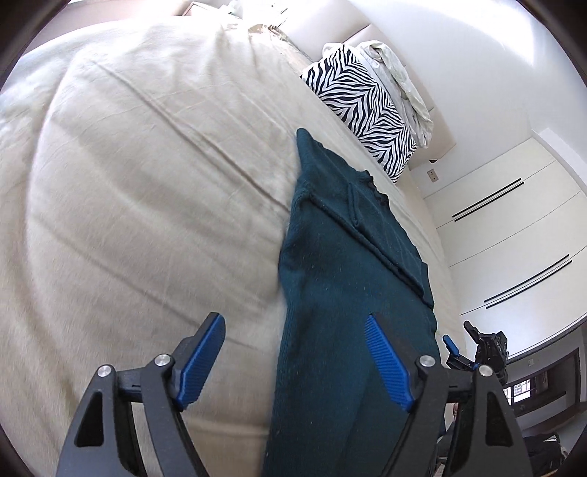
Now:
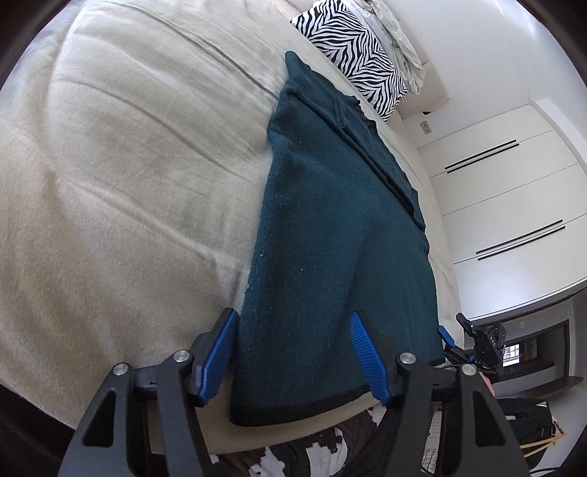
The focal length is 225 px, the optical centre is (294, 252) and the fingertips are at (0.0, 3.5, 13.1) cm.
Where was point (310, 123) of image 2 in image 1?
[324, 236]
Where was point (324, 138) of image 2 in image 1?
[338, 249]
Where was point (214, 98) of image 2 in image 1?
[218, 243]
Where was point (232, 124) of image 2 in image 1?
[240, 278]
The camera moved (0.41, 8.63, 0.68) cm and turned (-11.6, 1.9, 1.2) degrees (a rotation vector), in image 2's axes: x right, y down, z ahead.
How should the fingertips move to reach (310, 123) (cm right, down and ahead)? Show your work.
Match in image 1: (324, 236)
Lens distortion: too large to triangulate
Depth by eye ≈ 24.5 cm
Right of the camera ≈ 2.0 cm
Down from the camera ≈ -16.0 cm
From the fingertips = (right, down, depth) − fingertips = (2.0, -16.0, 24.5) − (0.0, 3.5, 13.1) = (2.0, -19.5, 11.4) cm
Between the fingers? no
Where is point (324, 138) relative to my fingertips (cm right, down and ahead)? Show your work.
Match in image 1: (338, 249)
Lens distortion: too large to triangulate
Depth by eye ≈ 25.8 cm
Right of the camera ≈ 3.8 cm
Down from the camera ≈ -14.5 cm
From the fingertips = (right, down, depth) − fingertips = (3.8, -14.5, 25.8) − (0.0, 3.5, 13.1) = (3.8, -18.0, 12.7) cm
Between the fingers? no
